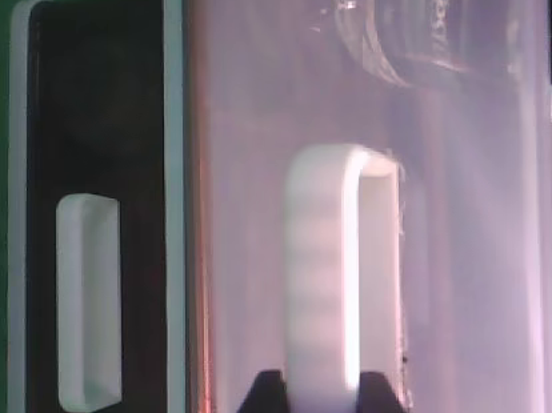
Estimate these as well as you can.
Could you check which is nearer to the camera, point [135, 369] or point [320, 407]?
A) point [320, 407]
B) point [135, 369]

A) point [320, 407]

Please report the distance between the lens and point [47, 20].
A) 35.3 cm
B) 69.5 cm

A) 35.3 cm

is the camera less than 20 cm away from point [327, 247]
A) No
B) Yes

B) Yes

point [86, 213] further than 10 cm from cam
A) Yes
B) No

A) Yes

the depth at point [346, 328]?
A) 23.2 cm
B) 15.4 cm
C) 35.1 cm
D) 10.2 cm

D) 10.2 cm

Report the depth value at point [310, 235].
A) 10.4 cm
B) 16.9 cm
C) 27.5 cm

A) 10.4 cm

